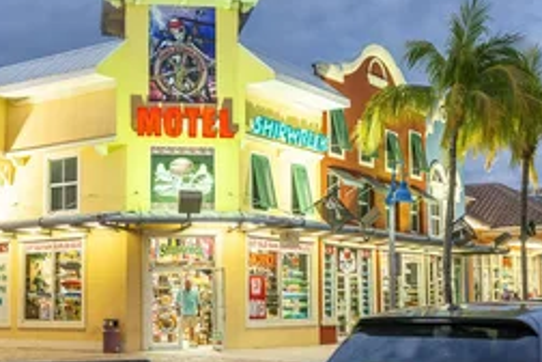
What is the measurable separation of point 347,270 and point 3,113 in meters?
12.3

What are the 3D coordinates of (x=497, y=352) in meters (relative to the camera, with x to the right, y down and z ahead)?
(1.46, 1.11, 5.78)

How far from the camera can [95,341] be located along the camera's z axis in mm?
24294

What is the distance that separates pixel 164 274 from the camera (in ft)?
80.5

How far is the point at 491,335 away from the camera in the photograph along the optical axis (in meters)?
5.95

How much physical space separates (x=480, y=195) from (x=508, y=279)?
5.09 metres

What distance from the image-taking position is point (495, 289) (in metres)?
44.8

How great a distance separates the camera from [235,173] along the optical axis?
24510 mm

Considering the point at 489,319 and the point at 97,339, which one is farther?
the point at 97,339

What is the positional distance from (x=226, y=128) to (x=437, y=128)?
15.3 metres

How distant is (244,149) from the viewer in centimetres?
2512

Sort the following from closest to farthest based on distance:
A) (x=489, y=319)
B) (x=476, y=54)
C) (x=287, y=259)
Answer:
1. (x=489, y=319)
2. (x=476, y=54)
3. (x=287, y=259)

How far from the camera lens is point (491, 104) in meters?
21.6

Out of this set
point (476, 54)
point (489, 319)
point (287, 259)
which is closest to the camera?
point (489, 319)

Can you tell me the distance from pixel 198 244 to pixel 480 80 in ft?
28.3

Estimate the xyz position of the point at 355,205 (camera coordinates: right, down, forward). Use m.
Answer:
(2.86, 0.85, 30.16)

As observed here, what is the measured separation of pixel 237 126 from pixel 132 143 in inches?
116

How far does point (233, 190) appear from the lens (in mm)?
24406

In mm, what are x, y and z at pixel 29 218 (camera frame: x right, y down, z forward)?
(-7159, 1110, 25581)

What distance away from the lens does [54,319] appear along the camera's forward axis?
25168 mm

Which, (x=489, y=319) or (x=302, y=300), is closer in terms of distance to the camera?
(x=489, y=319)

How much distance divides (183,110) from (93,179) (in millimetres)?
3285

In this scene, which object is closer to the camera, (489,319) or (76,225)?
(489,319)
